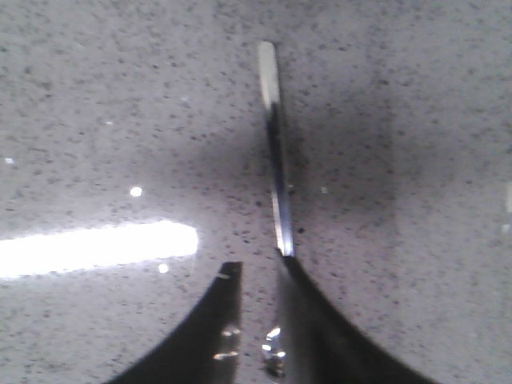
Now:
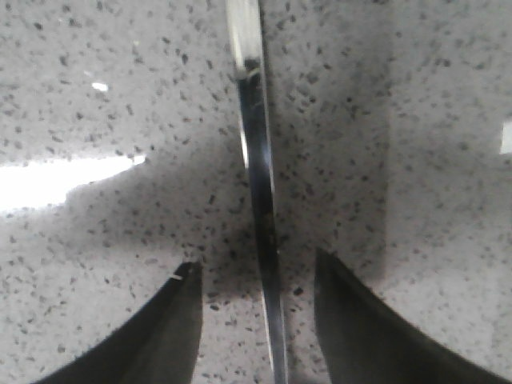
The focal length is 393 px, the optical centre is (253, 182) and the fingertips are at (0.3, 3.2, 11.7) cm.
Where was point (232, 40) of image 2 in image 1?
[263, 91]
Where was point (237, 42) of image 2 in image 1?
[266, 90]
